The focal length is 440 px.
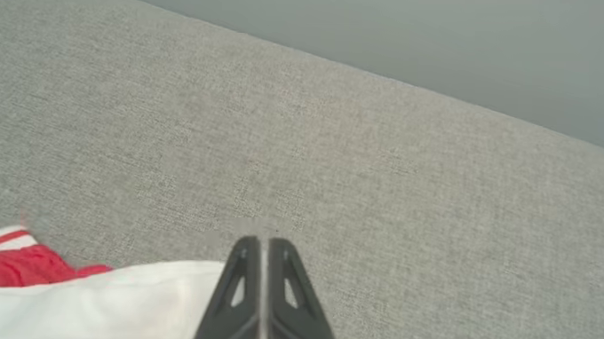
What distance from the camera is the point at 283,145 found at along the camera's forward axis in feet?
0.851

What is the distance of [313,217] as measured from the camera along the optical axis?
0.769 ft

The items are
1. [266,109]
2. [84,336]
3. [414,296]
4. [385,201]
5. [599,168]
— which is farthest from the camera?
[599,168]

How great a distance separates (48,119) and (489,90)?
0.432 m

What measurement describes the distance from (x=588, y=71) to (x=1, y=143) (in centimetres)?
49.1

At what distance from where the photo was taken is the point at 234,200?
0.229m

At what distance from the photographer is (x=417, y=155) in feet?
0.909

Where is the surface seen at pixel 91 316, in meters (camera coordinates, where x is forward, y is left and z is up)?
(0.107, 0.056, -0.039)

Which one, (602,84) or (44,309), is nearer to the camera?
(44,309)

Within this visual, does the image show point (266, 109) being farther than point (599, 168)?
No

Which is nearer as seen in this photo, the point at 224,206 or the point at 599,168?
the point at 224,206

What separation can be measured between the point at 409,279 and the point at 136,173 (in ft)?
0.500

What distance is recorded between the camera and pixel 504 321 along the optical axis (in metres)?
0.225

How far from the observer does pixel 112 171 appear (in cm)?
22.2

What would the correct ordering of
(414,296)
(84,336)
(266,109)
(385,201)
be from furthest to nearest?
(266,109)
(385,201)
(414,296)
(84,336)

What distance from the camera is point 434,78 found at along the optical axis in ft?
1.661

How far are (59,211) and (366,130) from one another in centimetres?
18.3

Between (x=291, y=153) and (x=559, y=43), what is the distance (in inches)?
12.36

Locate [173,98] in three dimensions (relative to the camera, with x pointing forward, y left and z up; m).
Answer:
(0.263, 0.078, 0.043)

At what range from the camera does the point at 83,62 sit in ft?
0.866

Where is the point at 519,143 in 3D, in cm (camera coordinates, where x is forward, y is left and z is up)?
(30.9, -14.2, 1.6)

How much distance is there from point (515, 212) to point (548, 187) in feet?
0.118

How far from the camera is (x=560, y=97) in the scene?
477mm
